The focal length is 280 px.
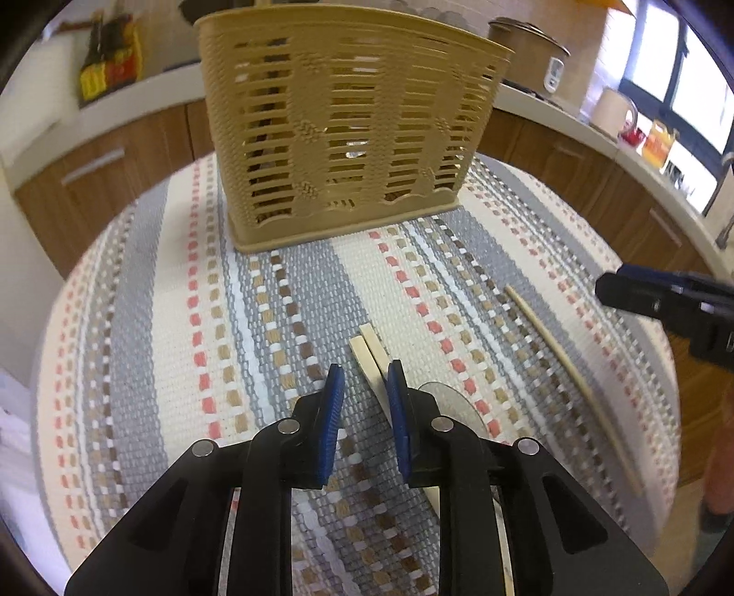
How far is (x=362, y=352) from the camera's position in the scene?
0.450ft

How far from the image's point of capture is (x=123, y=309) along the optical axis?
13.3 cm

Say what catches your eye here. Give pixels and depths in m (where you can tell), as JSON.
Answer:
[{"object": "tan slotted utensil basket", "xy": [340, 133], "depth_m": 0.129}, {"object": "striped woven mat", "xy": [184, 321], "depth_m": 0.136}, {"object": "mug", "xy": [615, 110]}, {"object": "metal spoon", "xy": [450, 399], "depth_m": 0.129}]

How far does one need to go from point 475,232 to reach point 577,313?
106 millimetres

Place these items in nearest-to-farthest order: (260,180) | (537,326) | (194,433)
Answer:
(194,433), (260,180), (537,326)

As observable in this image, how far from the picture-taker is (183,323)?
135mm

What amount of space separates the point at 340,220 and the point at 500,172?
0.747 feet

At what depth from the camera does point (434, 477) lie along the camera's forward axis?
0.210 ft

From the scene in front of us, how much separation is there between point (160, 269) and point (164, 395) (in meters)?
0.091

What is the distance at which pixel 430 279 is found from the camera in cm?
17.3

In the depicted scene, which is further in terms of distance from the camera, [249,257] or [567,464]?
[249,257]

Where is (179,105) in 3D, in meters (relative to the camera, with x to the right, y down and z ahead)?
(-0.246, -0.260, 0.238)

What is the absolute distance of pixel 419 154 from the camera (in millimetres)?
162

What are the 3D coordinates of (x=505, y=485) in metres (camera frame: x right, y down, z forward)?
(0.038, 0.050, 0.060)

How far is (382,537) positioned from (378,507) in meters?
0.015

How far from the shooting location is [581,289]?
0.191 m

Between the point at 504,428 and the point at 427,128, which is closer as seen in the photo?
the point at 504,428

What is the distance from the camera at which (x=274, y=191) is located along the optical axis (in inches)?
5.71
